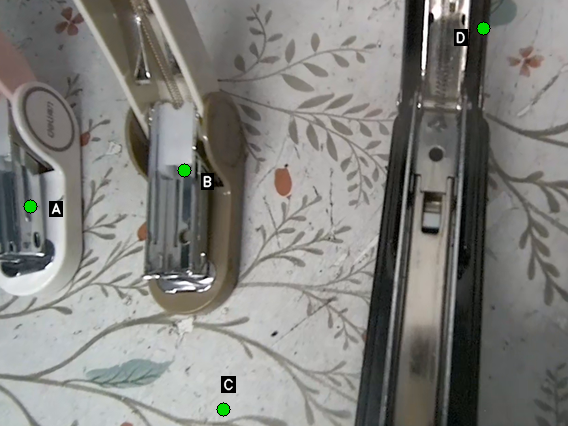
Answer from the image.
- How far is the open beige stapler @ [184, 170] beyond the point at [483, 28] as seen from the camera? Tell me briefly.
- Estimated 29 mm.
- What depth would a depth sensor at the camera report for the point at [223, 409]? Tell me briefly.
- Approximately 154 mm.
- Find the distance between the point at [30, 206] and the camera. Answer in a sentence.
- The depth is 178 mm.
